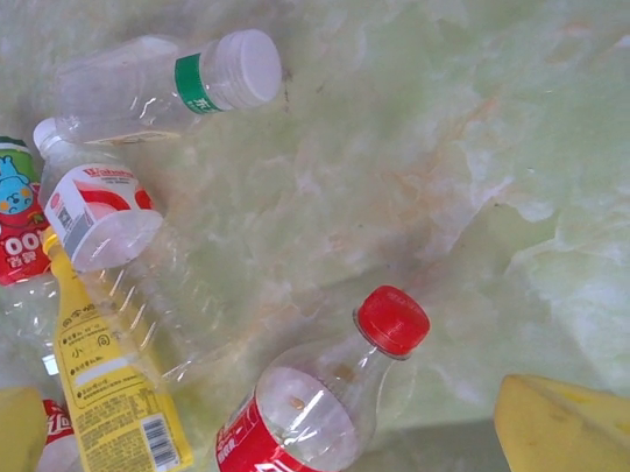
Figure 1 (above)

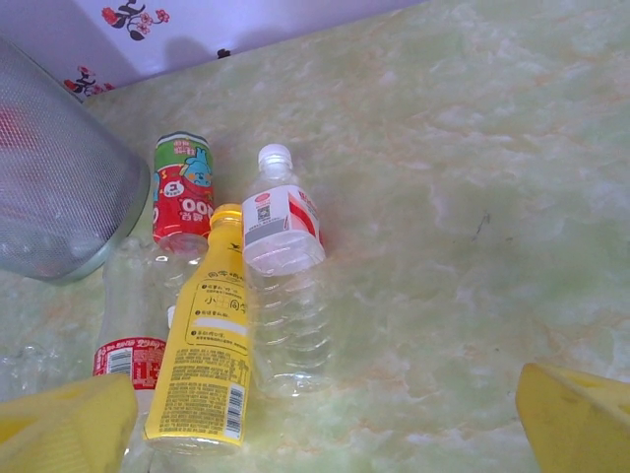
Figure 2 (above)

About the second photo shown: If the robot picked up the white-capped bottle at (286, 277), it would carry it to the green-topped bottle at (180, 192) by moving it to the left in the frame.
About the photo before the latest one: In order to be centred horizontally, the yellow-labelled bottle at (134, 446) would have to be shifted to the right.
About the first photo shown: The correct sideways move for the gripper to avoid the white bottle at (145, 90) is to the right.
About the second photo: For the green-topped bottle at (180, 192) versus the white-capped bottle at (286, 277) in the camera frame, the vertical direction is up.
